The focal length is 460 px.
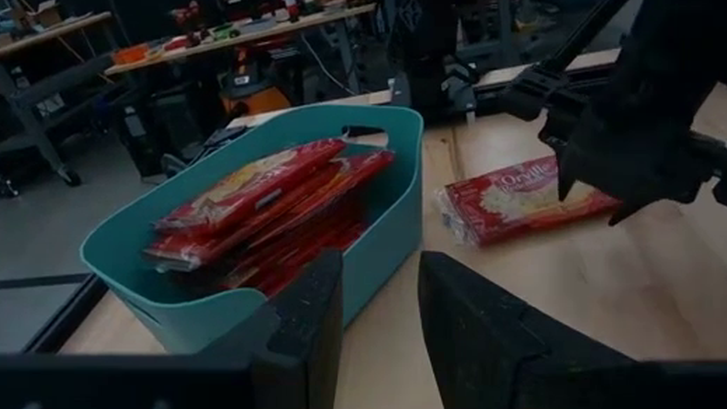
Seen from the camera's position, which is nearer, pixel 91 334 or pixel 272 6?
pixel 91 334

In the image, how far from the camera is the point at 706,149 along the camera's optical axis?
11.88 inches

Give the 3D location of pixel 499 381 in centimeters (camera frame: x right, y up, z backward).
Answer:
(1.9, -2.5, -6.6)

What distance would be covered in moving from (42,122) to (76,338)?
11.286 feet

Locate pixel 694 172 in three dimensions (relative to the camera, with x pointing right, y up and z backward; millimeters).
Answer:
(216, 21, -302)

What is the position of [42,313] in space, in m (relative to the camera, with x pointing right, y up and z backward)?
(-1.410, -0.478, -1.933)

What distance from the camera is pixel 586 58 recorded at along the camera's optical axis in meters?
0.700

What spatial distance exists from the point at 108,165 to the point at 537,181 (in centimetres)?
347.4

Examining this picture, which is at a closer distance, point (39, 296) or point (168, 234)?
point (168, 234)

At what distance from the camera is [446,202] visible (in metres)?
0.477

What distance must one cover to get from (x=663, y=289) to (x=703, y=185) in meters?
0.148

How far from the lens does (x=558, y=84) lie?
1.147 ft

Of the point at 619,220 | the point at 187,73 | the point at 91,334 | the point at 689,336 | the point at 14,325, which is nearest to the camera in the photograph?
the point at 689,336

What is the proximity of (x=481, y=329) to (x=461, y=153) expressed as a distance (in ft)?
1.689

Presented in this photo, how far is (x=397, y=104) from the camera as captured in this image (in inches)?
26.45

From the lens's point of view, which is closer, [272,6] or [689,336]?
[689,336]

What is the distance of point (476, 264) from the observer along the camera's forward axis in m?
0.398

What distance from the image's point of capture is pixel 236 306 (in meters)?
0.261

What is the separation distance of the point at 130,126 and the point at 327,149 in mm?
2829

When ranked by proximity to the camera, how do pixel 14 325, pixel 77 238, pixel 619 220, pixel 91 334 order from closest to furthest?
pixel 619 220 < pixel 91 334 < pixel 14 325 < pixel 77 238

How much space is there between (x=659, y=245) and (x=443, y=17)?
0.354 metres

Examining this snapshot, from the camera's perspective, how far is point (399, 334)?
1.148ft

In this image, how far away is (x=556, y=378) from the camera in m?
0.052
